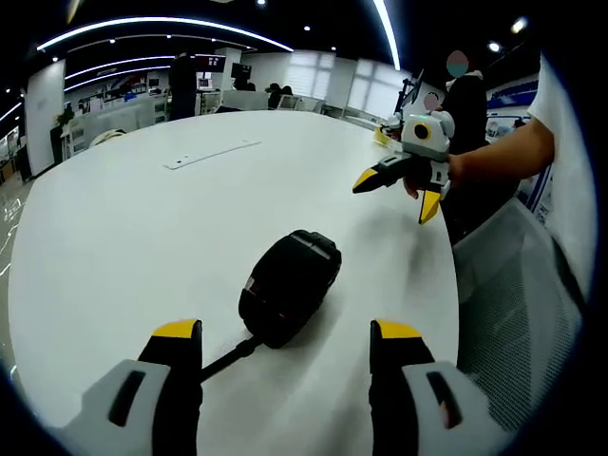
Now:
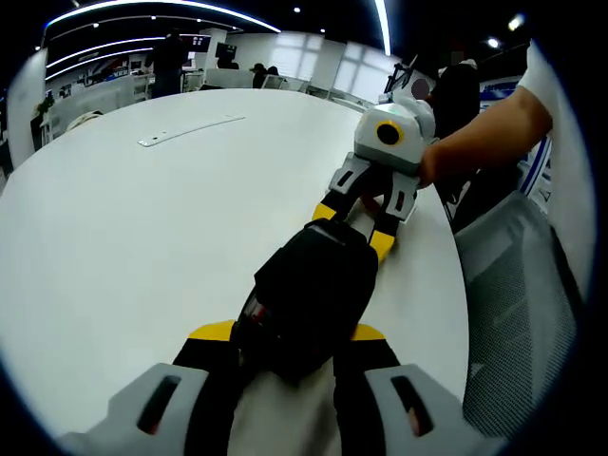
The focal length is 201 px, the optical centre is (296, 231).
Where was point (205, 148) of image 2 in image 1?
[225, 172]
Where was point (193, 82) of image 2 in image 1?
[210, 101]
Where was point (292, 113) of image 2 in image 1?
[305, 136]
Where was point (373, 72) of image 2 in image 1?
[385, 88]
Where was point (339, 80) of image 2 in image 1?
[353, 97]
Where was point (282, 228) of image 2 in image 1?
hidden
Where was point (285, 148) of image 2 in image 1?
[297, 172]
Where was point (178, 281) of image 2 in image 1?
[203, 281]
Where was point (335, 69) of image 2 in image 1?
[348, 87]
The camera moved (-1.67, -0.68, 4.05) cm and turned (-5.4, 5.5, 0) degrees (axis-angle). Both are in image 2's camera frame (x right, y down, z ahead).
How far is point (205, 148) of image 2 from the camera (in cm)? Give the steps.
Match in image 1: (225, 172)
Lens distortion: too large to triangulate
Estimated depth ≈ 29.3 cm
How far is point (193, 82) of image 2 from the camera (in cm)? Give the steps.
Match in image 1: (210, 101)
Lens distortion: too large to triangulate
Estimated depth ≈ 327.1 cm
